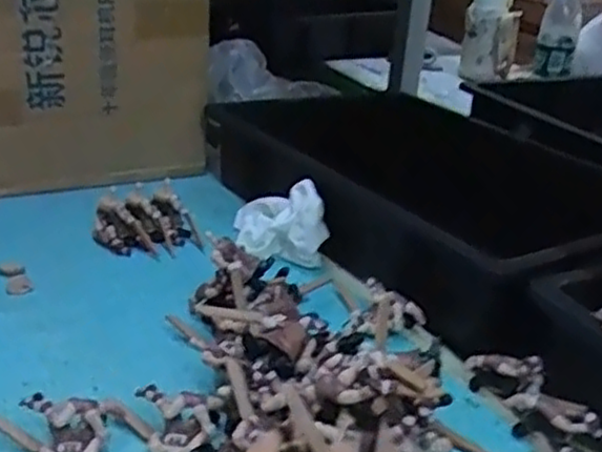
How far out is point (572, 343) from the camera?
0.546 metres

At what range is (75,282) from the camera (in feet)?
2.211

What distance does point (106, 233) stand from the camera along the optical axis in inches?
28.48

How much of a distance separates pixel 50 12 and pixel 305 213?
328mm

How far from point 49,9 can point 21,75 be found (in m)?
0.072

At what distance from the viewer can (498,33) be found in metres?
1.404

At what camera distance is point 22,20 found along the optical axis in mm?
734

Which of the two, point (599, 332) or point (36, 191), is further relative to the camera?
point (36, 191)

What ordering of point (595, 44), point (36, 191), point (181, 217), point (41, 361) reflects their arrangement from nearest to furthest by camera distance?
point (41, 361) → point (181, 217) → point (36, 191) → point (595, 44)

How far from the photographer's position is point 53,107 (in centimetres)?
79.6

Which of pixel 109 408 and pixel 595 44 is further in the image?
pixel 595 44

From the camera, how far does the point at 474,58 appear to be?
56.12 inches

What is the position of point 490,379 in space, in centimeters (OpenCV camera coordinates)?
(14.2, 11.5, 57.2)

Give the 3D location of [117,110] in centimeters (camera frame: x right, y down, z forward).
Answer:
(-20.1, -12.6, 82.4)

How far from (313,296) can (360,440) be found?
0.249 metres

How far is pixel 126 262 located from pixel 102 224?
0.159 ft

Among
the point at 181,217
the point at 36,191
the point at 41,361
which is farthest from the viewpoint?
the point at 36,191

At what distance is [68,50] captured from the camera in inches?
30.41

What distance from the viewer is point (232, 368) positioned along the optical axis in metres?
0.487

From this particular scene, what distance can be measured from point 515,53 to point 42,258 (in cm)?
104.0

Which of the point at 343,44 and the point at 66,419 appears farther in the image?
the point at 343,44

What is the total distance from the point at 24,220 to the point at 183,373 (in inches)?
12.28

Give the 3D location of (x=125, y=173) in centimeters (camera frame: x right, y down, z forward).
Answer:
(-19.9, -5.9, 85.8)
